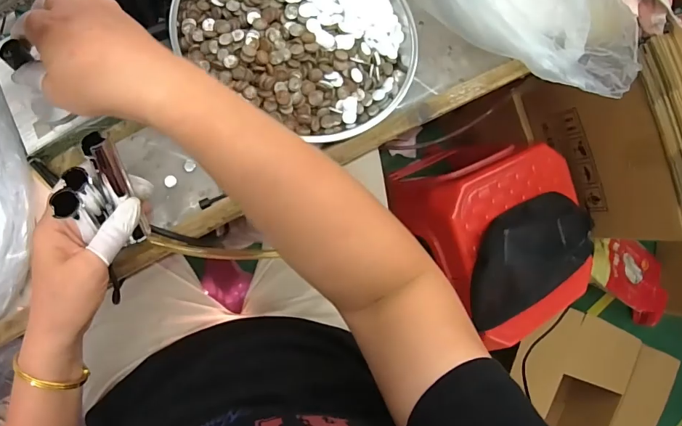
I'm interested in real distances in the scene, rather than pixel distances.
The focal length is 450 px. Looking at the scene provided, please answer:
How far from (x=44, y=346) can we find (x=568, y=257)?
0.69 m

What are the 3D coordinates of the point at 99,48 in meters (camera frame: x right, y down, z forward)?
(-0.125, -0.094, 0.207)

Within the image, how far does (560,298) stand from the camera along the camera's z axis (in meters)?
0.71

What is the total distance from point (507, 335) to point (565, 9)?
486 millimetres

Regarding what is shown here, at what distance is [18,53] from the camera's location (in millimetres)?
227

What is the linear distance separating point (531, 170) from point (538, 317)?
0.24m

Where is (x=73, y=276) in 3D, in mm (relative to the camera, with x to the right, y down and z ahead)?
(-164, 38, 241)

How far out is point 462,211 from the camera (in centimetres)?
66.7

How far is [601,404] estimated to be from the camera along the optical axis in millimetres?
1019

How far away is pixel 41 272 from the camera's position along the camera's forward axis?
23.8 cm

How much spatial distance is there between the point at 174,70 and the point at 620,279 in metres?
1.43

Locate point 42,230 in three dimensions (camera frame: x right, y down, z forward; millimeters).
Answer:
(-189, 8, 240)

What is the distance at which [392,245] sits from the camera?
0.946ft

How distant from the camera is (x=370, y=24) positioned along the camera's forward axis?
413 mm

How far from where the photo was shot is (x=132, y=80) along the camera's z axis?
0.21 metres

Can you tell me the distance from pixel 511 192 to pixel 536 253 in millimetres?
115

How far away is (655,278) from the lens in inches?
50.59
